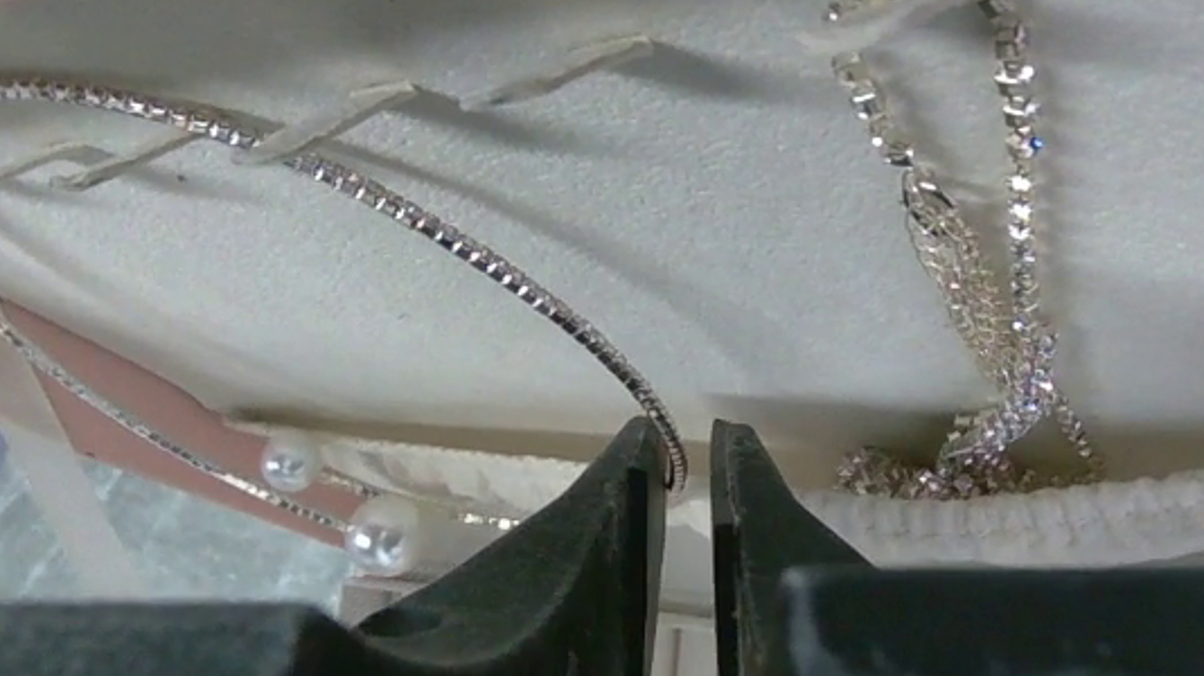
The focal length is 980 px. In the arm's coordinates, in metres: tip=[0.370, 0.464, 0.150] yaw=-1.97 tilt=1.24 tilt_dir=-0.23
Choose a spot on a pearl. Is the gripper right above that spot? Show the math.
Pearl: at (386, 523)
Spot straight below the gripper: (688, 449)
Gap right in the picture ~ -0.084 m
Gap up in the picture ~ -0.004 m
Picture right, in the arm's axes = (cos(yaw), sin(yaw)) = (cos(-1.97), sin(-1.97)) = (-0.389, -0.921)
Picture up, in the arm's axes = (-sin(yaw), cos(yaw)) = (0.921, -0.389)
Move = gap right * picture right + gap up * picture up = -0.084 * (-0.389, -0.921) + (-0.004) * (0.921, -0.389) = (0.029, 0.079) m
Target = tip + move = (0.370, 0.464) + (0.029, 0.079) = (0.399, 0.543) m
Length of the move = sqrt(0.029**2 + 0.079**2) = 0.084 m
Lined up (within 0.02 m)? 0.084 >= 0.02, so no
